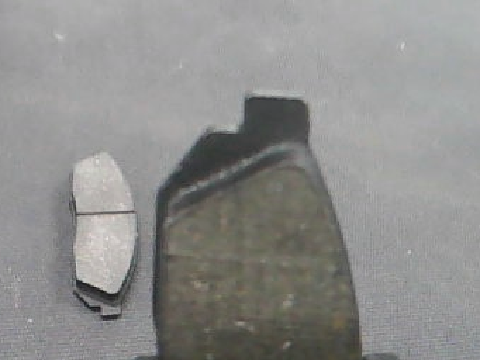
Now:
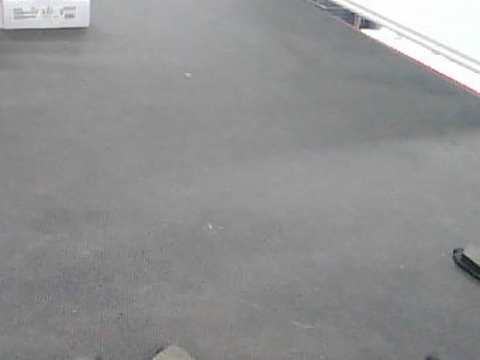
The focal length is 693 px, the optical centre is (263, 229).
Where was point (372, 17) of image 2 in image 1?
out of view
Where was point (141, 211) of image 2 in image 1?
[333, 13]
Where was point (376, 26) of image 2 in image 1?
out of view
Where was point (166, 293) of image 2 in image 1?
[345, 111]
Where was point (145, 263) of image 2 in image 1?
[328, 73]
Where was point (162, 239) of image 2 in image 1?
[350, 50]
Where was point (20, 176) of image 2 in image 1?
out of view
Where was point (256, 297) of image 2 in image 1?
[438, 136]
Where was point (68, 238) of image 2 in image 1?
[255, 29]
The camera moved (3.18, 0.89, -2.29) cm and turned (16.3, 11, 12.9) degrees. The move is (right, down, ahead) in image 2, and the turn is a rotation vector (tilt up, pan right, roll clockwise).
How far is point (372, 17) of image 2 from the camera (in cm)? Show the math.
In image 1: out of view, so can't triangulate
Depth by eye ≈ 139.1 cm
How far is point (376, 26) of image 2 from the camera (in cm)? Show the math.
In image 1: out of view, so can't triangulate
Depth by eye ≈ 143.0 cm
